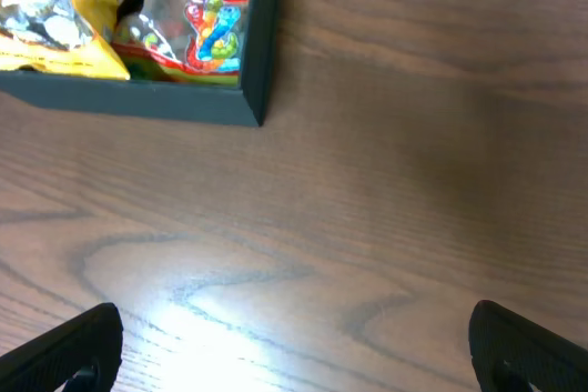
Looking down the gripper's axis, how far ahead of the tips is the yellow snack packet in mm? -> About 192 millimeters
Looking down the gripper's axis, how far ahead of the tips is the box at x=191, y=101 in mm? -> About 186 millimeters
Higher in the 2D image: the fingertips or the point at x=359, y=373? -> The fingertips
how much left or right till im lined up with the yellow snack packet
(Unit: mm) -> 165 millimeters left
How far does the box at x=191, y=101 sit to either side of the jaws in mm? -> 71 millimeters left
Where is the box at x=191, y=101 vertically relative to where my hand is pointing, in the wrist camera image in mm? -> 28 millimeters up
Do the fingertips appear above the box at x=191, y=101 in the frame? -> No
